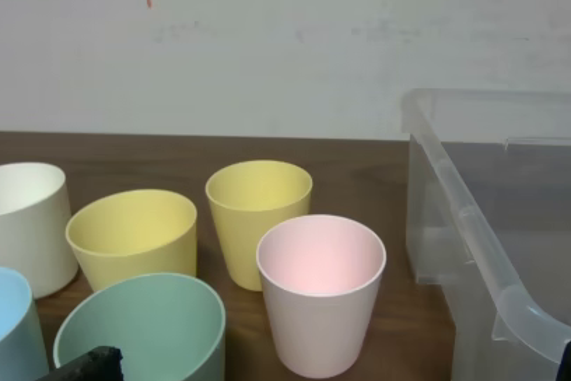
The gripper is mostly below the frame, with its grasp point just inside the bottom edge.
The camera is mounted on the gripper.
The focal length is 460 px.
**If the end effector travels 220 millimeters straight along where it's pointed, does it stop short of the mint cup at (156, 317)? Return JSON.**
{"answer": false}

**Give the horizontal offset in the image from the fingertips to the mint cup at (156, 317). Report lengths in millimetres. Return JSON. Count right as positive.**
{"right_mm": -98}

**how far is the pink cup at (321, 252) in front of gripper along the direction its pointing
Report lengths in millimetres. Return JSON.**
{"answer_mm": 190}

